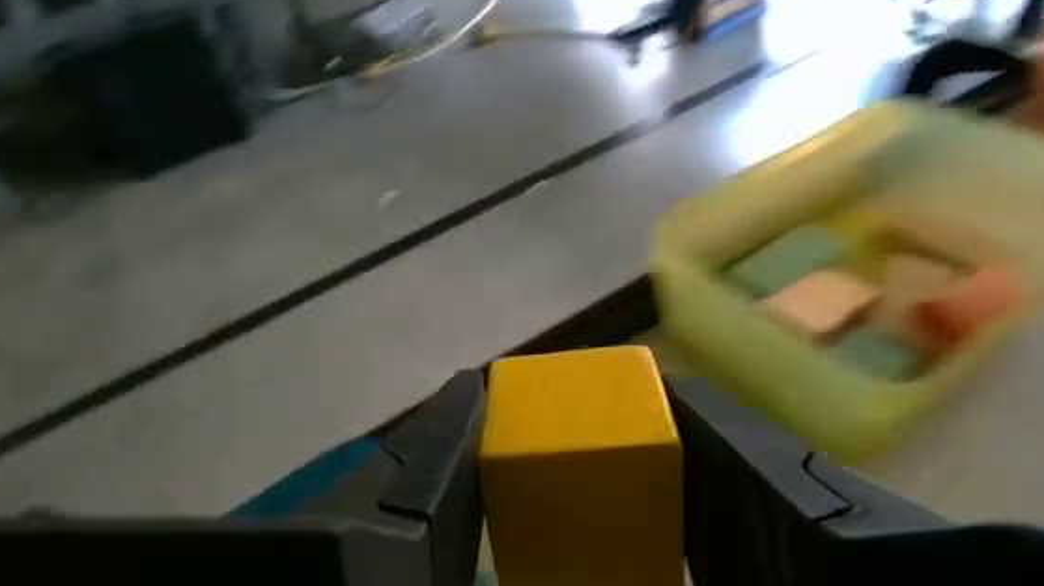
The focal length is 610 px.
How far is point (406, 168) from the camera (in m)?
2.121
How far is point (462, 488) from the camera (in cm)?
7.7
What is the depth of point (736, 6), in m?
2.574
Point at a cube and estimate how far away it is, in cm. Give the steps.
Pixel: (579, 454)
Edges: (480, 478), (680, 469)
Span in pixels = √((680 - 480)² + (478 - 469)²) = 200 px
Actual span ≈ 2.8 cm
Distance from the camera = focal length · actual span / span in pixels = 610 · 2.8 / 200 = 8.5 cm
